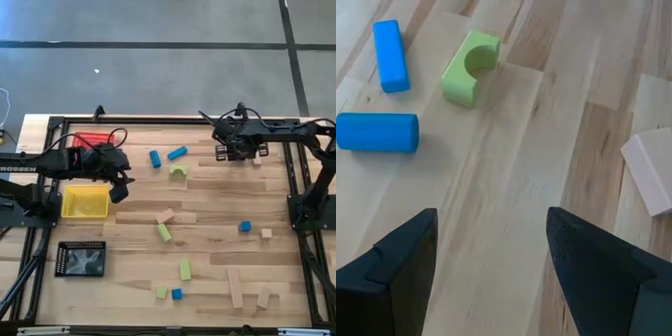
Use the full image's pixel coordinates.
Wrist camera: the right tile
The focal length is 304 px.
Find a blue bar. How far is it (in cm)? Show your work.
Position in the image: (390, 56)
Endpoints: (376, 58), (404, 53)
Size in pixels = sqrt((404 - 376)^2 + (58 - 53)^2) = 28 px
True size ≈ 2.7 cm
Distance from the camera = focal length * true size / size in pixels = 304 * 2.7 / 28 = 29.3 cm
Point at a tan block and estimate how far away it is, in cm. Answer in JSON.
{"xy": [662, 172], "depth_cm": 21.9}
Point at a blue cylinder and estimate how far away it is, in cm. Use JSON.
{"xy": [377, 132], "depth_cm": 23.6}
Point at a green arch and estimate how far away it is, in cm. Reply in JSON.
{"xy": [472, 68], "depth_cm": 27.3}
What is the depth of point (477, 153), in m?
0.26
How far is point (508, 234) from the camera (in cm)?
23.2
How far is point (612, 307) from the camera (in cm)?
6.8
